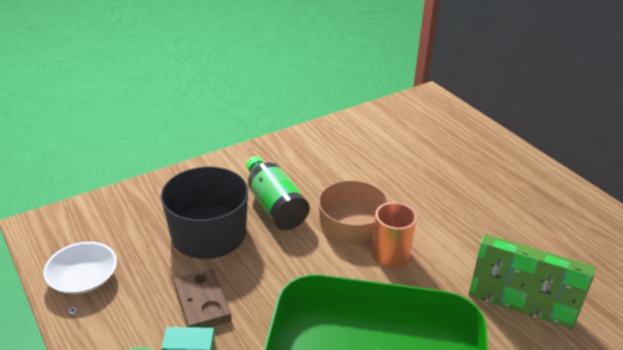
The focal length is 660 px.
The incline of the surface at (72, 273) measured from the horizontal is 2°.
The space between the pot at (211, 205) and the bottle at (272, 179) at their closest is 0.029 m.
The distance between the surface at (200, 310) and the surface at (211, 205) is 0.233 m.
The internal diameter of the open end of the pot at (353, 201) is 0.109 m.
